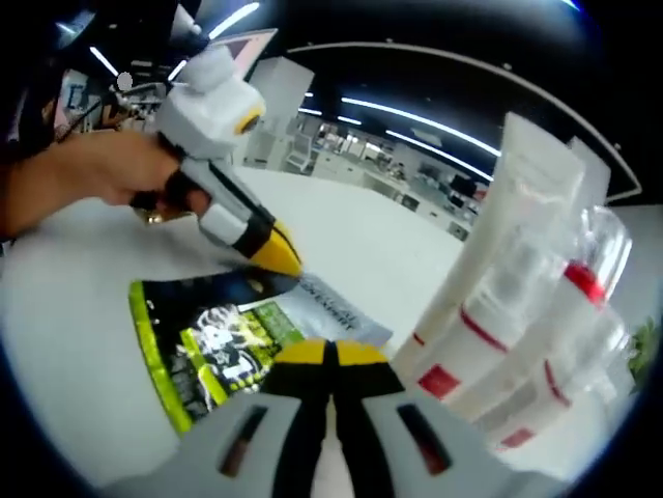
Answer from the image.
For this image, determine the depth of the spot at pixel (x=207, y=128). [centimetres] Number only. 11
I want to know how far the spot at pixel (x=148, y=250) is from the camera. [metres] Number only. 0.16
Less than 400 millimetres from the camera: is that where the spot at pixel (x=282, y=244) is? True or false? true
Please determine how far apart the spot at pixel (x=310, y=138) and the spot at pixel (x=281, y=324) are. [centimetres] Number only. 332
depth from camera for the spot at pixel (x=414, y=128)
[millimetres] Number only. 4193
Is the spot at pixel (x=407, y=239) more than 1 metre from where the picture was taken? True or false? false
